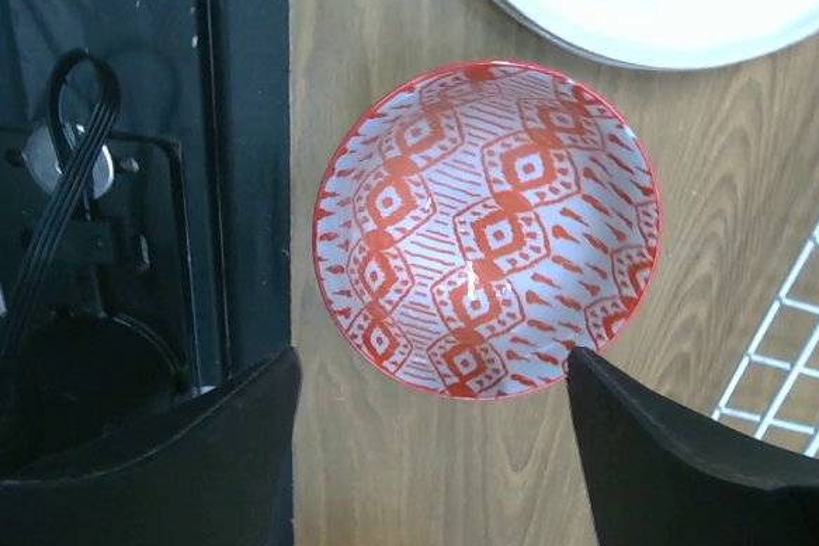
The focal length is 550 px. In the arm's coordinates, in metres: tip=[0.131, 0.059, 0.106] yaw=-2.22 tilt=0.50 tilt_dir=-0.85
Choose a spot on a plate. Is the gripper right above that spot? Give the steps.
Plate: at (653, 7)
Where the gripper would land: (415, 258)
Offset right in the picture ≈ 0.088 m
Offset up in the picture ≈ 0.092 m
Picture right, in the arm's axes = (cos(yaw), sin(yaw)) = (cos(-2.22), sin(-2.22)) = (-0.605, -0.797)
Picture up, in the arm's axes = (-sin(yaw), cos(yaw)) = (0.797, -0.605)
Move = offset right · picture right + offset up · picture up = 0.088 · (-0.605, -0.797) + 0.092 · (0.797, -0.605) = (0.020, -0.126) m
New position = tip + move = (0.131, 0.059) + (0.020, -0.126) = (0.151, -0.067) m
Length of the move = √(0.020² + (-0.126)²) = 0.128 m
Lined up (within 0.02 m)? 0.128 ≥ 0.02, so no
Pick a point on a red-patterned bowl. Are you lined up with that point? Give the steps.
Red-patterned bowl: at (488, 208)
Where the gripper would land: (415, 258)
Offset right in the picture ≈ 0.031 m
Offset up in the picture ≈ 0.019 m
Picture right, in the arm's axes = (cos(yaw), sin(yaw)) = (cos(-2.22), sin(-2.22)) = (-0.605, -0.797)
Picture up, in the arm's axes = (-sin(yaw), cos(yaw)) = (0.797, -0.605)
Move = offset right · picture right + offset up · picture up = 0.031 · (-0.605, -0.797) + 0.019 · (0.797, -0.605) = (-0.004, -0.036) m
New position = tip + move = (0.131, 0.059) + (-0.004, -0.036) = (0.127, 0.023) m
Length of the move = √((-0.004)² + (-0.036)²) = 0.036 m
Lined up (within 0.02 m)? 0.036 ≥ 0.02, so no
